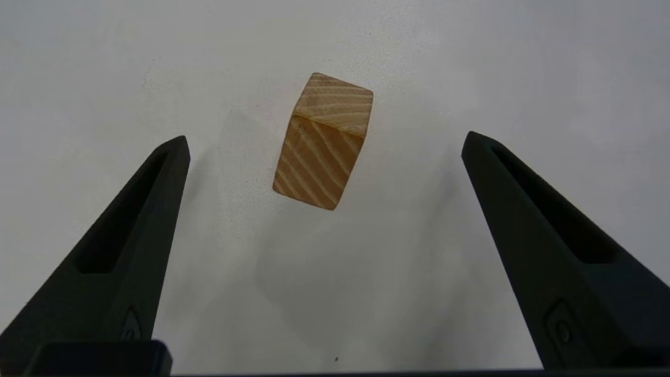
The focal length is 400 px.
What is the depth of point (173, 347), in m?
0.14
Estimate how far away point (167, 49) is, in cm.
15.7
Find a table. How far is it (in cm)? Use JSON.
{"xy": [26, 62], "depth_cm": 15.6}
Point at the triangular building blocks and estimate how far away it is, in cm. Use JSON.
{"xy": [323, 141], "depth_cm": 13.1}
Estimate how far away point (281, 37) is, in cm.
15.8
